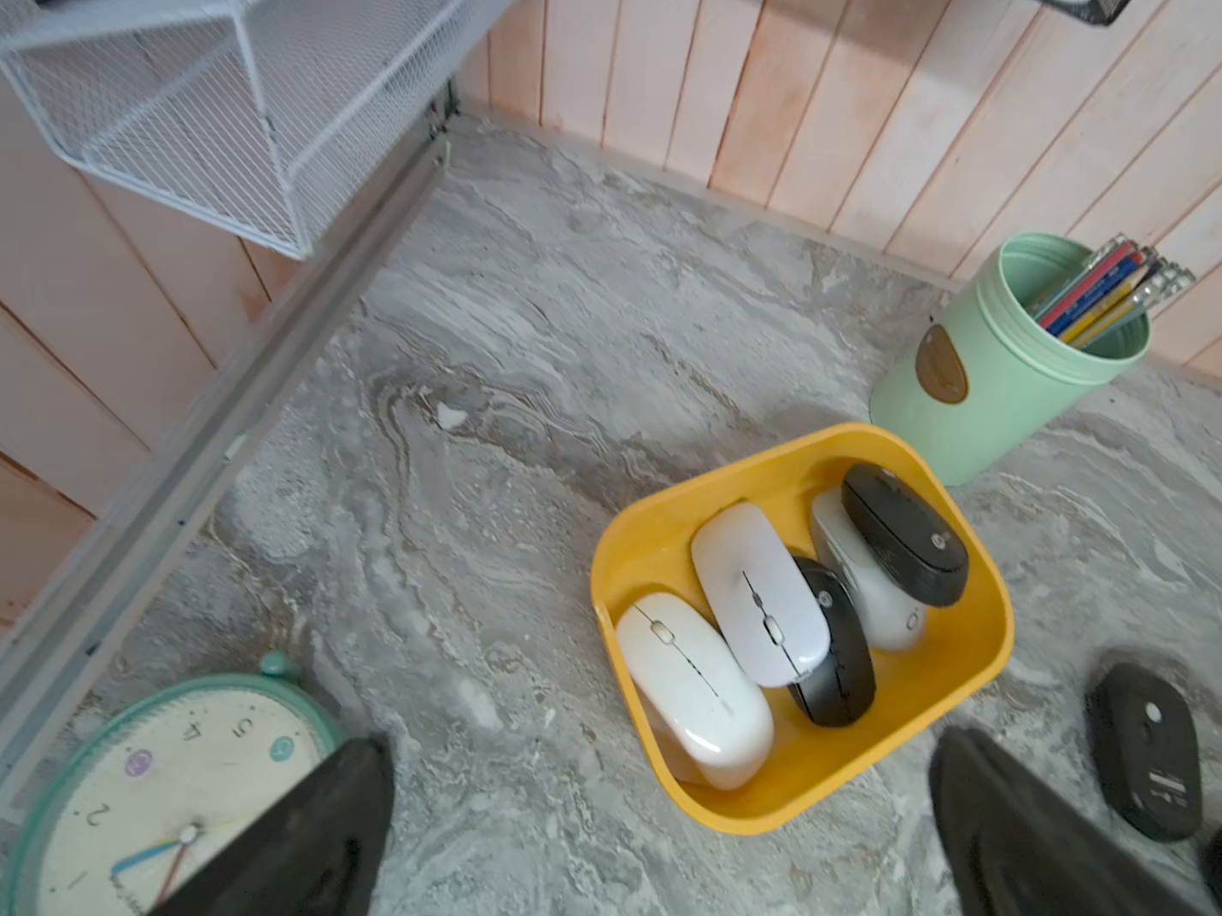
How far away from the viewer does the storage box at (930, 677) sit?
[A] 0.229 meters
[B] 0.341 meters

[B]

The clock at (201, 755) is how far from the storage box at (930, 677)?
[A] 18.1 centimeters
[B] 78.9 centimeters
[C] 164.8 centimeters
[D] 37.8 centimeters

[D]

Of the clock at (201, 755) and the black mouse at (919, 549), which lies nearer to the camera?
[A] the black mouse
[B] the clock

[B]

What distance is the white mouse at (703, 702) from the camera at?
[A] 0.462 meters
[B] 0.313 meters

[B]

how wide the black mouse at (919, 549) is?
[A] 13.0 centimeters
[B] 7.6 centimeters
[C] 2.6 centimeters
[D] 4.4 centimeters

[D]

